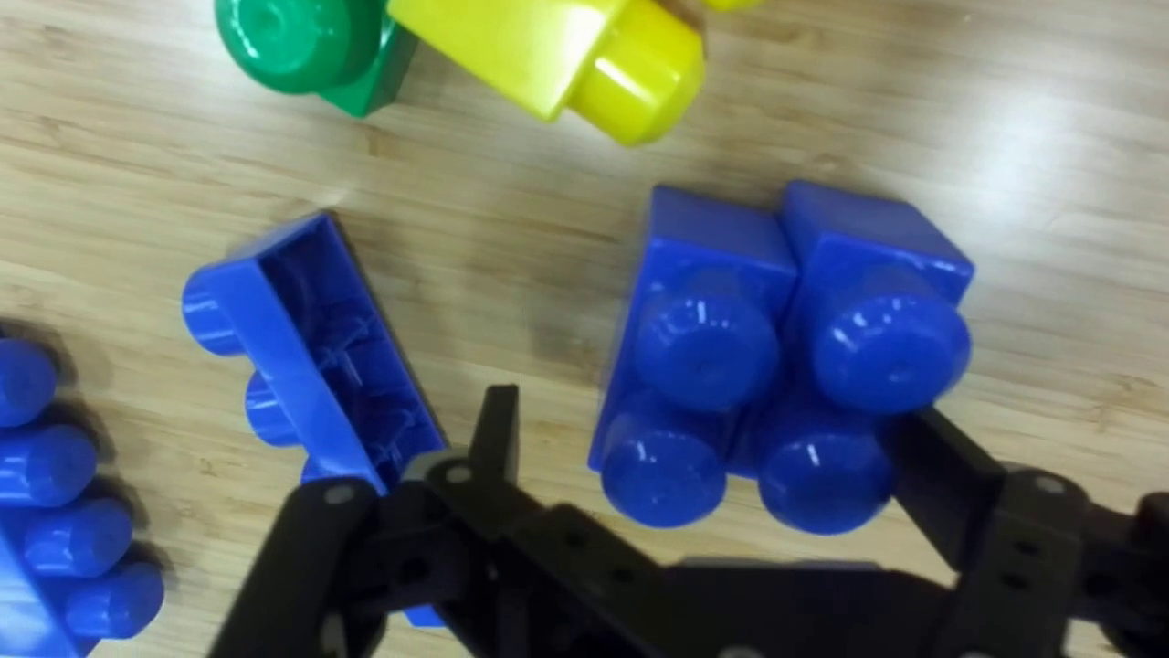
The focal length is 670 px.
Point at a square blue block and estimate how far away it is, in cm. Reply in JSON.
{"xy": [758, 360], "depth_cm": 12.5}
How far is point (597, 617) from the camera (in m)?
0.079
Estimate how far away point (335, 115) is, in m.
0.170
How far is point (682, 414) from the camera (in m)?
0.137
